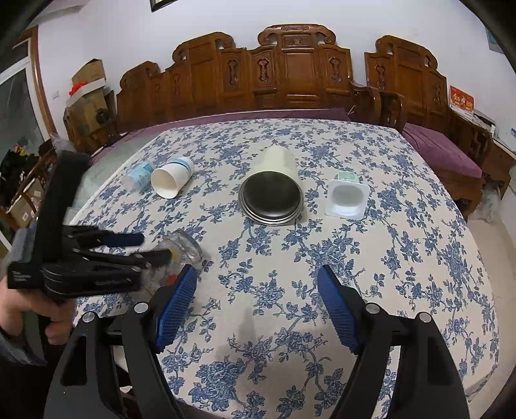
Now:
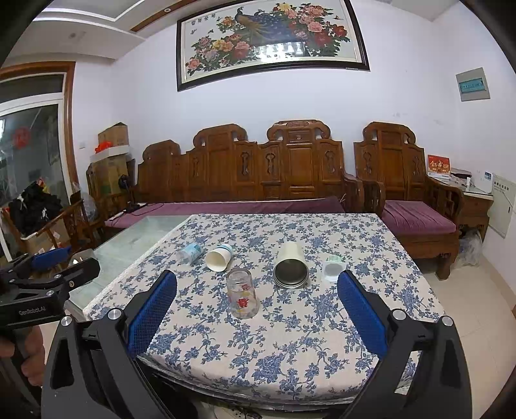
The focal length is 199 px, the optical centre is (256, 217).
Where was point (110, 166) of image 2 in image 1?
[86, 104]
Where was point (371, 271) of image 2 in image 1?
[403, 206]
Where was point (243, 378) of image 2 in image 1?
[177, 394]
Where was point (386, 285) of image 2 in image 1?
[426, 233]
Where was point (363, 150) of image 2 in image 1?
[375, 62]
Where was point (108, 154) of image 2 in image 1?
[82, 93]
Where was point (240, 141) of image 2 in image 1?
[226, 48]
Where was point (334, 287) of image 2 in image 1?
[347, 228]
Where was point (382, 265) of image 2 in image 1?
[417, 199]
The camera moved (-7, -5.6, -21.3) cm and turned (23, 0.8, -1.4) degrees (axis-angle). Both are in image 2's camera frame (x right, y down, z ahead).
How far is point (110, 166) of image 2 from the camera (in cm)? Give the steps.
Match in image 1: (86, 104)
Lens distortion: too large to triangulate
Depth by eye ~ 165.1 cm
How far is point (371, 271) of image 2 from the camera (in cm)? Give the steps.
Match in image 1: (403, 206)
Lens distortion: too large to triangulate
Depth by eye ~ 49.2 cm
